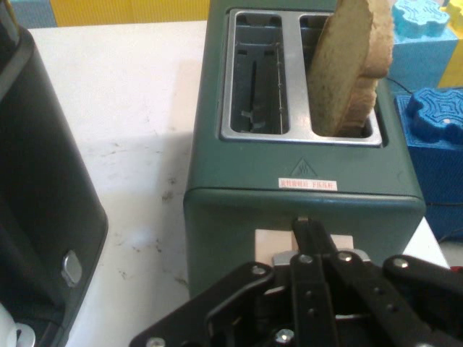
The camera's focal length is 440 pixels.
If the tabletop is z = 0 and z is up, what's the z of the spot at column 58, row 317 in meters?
0.021 metres
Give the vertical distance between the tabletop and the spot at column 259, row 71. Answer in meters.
0.114 metres
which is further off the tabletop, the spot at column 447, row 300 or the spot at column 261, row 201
the spot at column 447, row 300
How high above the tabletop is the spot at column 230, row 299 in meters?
0.222 metres
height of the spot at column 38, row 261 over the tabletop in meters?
0.083 metres
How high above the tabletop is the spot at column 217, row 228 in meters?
0.137 metres
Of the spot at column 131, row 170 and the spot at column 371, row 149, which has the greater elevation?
the spot at column 371, row 149
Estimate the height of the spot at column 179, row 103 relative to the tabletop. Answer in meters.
0.000 metres
